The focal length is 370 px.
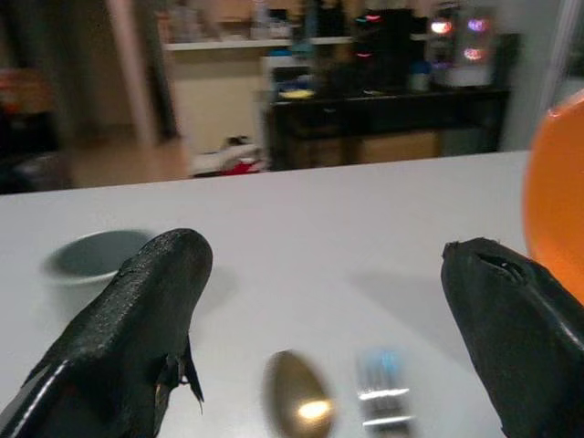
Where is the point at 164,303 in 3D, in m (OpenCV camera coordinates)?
(-0.025, 0.016, 0.072)

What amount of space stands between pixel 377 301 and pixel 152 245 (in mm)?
286

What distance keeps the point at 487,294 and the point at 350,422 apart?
194 mm

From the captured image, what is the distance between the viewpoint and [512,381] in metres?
0.072

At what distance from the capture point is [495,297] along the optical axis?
0.247ft

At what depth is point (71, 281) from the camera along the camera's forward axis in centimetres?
24.1

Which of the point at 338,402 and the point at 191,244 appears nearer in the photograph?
the point at 191,244

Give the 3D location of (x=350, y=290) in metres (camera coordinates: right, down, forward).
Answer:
(0.055, 0.065, 0.355)

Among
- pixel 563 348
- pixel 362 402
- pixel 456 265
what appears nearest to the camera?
pixel 563 348

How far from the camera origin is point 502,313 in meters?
0.074

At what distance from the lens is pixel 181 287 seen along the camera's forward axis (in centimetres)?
8.2

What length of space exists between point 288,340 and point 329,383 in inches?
2.01

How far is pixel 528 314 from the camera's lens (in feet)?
0.218

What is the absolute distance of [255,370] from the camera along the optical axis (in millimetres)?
274

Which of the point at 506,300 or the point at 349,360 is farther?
the point at 349,360

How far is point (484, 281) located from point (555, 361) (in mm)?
21

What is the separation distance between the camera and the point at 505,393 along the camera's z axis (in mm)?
75

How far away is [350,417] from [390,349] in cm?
6.4

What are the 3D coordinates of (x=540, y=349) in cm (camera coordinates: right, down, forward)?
(4.4, 2.2, 6.5)

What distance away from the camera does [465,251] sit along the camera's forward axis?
0.286 ft

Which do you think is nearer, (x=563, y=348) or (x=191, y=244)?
(x=563, y=348)

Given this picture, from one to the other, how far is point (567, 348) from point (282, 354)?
230 millimetres

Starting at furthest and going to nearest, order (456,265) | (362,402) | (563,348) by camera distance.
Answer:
(362,402) > (456,265) > (563,348)
